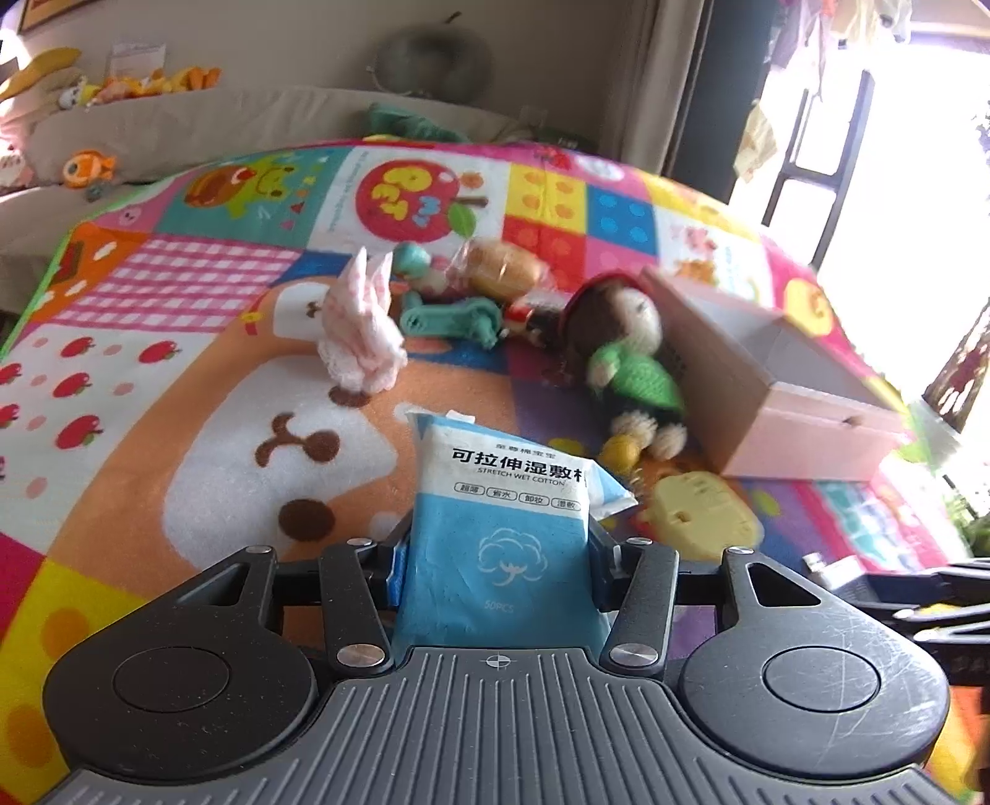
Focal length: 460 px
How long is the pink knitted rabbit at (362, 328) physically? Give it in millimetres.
70
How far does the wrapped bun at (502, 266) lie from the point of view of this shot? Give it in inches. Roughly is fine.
13
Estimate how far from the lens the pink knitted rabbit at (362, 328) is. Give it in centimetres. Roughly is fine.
22
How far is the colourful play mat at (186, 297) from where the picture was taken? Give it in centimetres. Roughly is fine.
31
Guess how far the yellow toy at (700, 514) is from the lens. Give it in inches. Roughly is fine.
7
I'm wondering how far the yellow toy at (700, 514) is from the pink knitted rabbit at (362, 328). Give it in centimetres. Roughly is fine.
18
